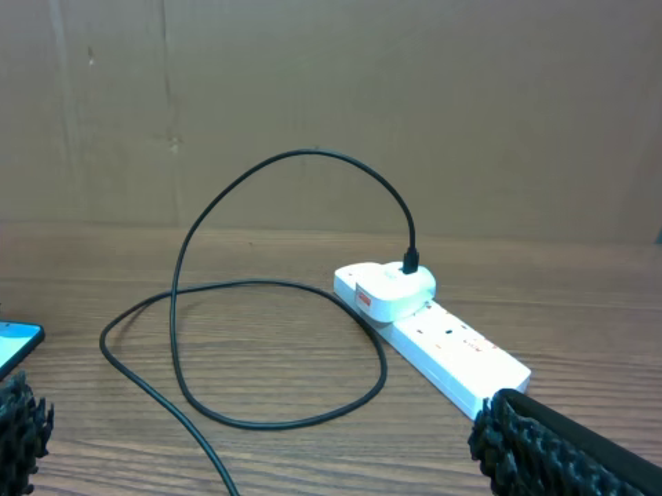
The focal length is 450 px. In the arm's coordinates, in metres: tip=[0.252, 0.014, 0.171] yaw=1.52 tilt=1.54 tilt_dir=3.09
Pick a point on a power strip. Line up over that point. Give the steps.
Power strip: pixel (464, 364)
Spot straight below the gripper: below the image
Error right in the image ≈ 0.147 m
Error up in the image ≈ 0.197 m
Image right, in the arm's axes = (cos(yaw), sin(yaw)) = (cos(1.52), sin(1.52)) = (0.051, 0.999)
Image up, in the arm's axes = (-sin(yaw), cos(yaw)) = (-0.999, 0.051)
Move = error right × image right + error up × image up = 0.147 × (0.051, 0.999) + 0.197 × (-0.999, 0.051) = (-0.189, 0.157) m
Target = tip + move = (0.252, 0.014) + (-0.189, 0.157) = (0.063, 0.171) m
Distance to move = √((-0.189)² + 0.157²) = 0.246 m
Lined up to begin with (within 0.02 m)? 0.246 ≥ 0.02, so no
